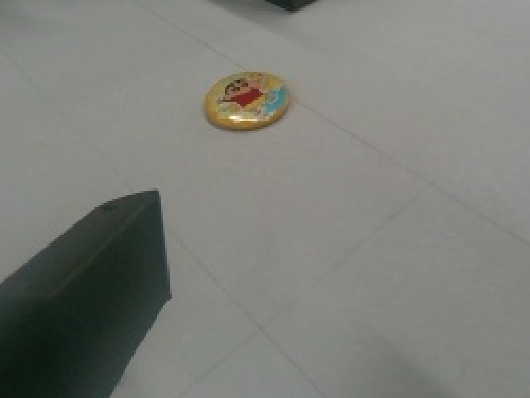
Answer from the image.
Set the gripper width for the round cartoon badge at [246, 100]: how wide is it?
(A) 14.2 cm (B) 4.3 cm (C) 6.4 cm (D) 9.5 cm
B
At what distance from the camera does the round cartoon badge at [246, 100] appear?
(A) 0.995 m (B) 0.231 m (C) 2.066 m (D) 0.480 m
B
